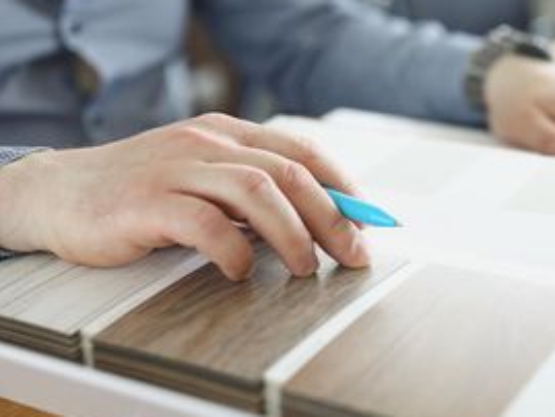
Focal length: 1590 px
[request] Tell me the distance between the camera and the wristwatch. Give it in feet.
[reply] ~4 ft
